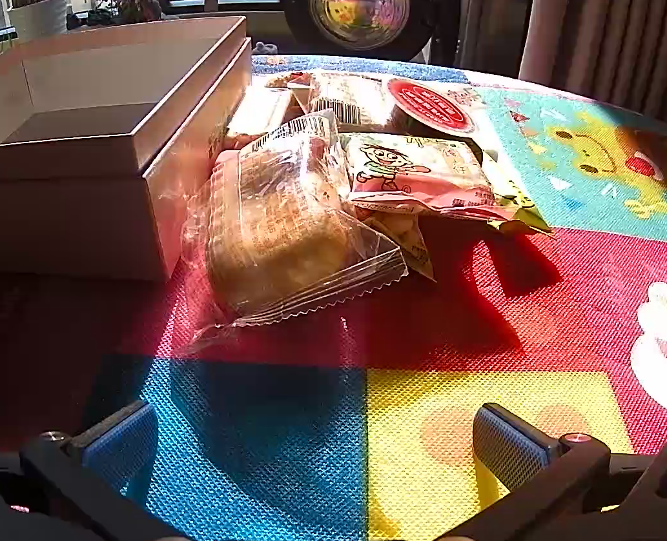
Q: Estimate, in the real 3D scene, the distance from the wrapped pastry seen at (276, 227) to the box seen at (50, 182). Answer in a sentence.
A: The 3D distance between the wrapped pastry seen at (276, 227) and the box seen at (50, 182) comes to 0.092m.
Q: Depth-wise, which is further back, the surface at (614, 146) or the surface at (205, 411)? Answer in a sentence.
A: Of the surface at (614, 146) and the surface at (205, 411), the one farther from the camera is the surface at (614, 146).
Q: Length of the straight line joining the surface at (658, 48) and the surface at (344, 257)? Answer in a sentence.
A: A straight line from the surface at (658, 48) to the surface at (344, 257) would be 0.625m long.
